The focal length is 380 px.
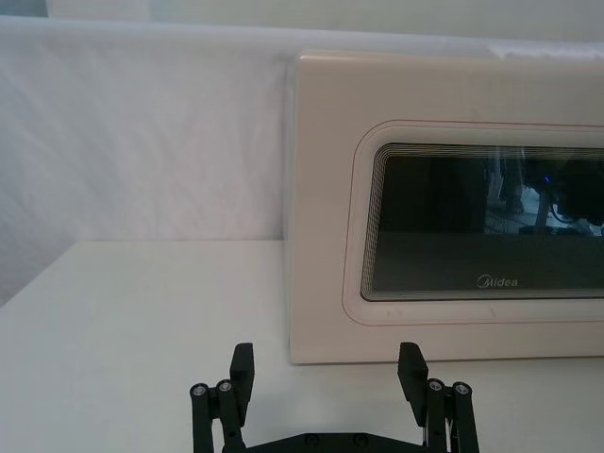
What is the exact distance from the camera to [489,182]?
0.266 metres

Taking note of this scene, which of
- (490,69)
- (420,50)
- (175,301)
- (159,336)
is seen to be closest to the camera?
(490,69)

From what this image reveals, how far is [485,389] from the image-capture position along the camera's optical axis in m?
0.313

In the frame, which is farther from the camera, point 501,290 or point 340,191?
point 501,290

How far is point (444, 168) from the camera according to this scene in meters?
0.258

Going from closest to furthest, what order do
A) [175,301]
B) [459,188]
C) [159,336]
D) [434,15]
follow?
[459,188], [159,336], [175,301], [434,15]

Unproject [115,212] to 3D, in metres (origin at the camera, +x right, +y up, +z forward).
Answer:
(-0.275, 0.020, 0.540)

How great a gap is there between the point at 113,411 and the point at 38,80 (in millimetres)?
405

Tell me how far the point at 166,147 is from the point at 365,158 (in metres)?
0.356

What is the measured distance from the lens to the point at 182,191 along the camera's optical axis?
539 mm

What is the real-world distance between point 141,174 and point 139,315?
0.699 feet

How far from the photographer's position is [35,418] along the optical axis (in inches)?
11.32

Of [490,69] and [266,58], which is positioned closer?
[490,69]

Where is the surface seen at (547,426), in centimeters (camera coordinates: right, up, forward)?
(18.6, -15.3, 28.4)

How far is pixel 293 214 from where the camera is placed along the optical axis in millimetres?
258

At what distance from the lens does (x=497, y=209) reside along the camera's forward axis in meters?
0.276

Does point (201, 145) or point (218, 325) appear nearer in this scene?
point (218, 325)

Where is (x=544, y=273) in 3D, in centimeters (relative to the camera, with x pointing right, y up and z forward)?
(19.6, -3.8, 30.5)

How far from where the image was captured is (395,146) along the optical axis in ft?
0.807

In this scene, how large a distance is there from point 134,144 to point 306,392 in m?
0.389

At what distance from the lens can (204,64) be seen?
1.546 ft

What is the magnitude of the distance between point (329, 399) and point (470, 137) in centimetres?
23.2

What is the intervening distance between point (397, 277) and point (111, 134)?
420mm
